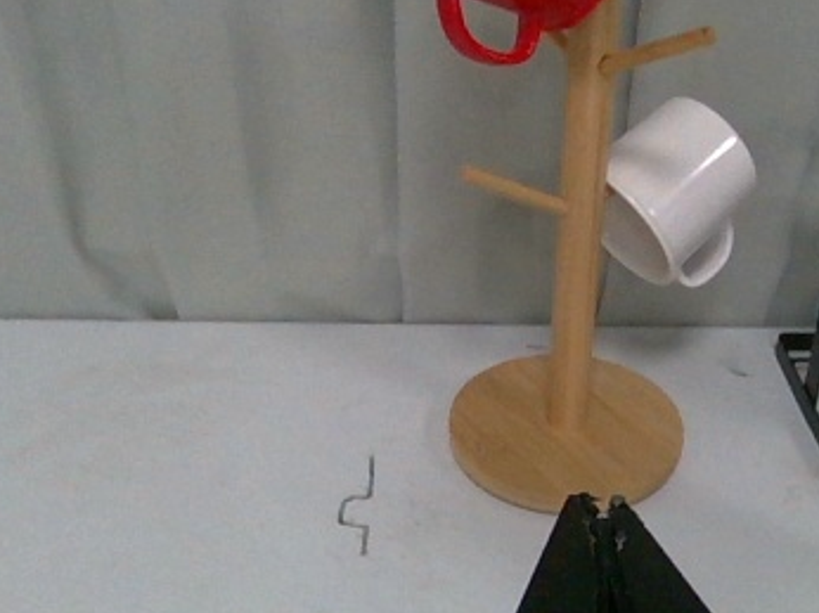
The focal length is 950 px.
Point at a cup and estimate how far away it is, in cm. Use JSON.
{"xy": [678, 171], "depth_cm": 44.6}
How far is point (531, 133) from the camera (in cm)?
51.8
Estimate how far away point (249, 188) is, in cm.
53.8
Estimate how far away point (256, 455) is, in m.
0.507
